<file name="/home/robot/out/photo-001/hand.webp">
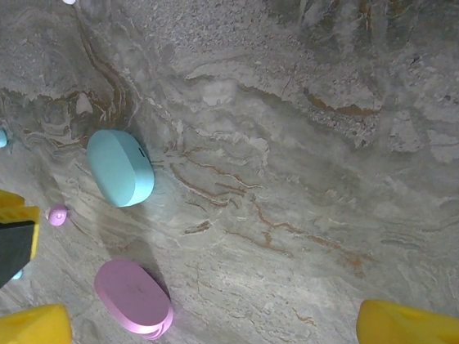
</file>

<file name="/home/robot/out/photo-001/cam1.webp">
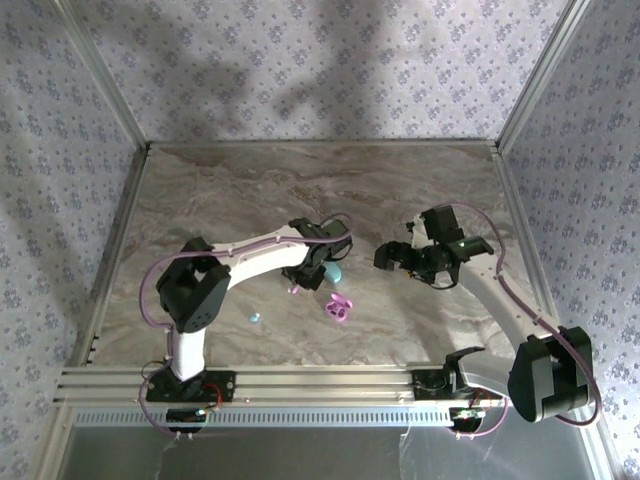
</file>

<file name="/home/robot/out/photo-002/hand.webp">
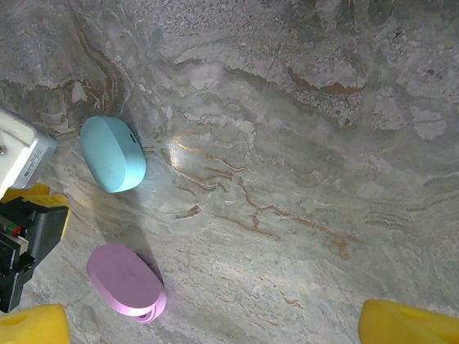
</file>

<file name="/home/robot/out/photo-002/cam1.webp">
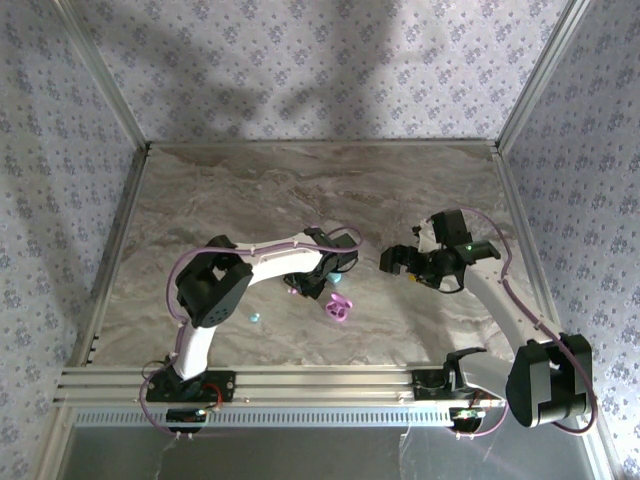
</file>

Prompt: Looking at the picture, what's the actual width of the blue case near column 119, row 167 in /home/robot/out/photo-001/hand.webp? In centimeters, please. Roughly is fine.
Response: That'd be about 4 centimetres.

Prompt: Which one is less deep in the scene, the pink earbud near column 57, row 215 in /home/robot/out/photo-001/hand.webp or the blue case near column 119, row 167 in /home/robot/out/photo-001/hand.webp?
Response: Should be the blue case.

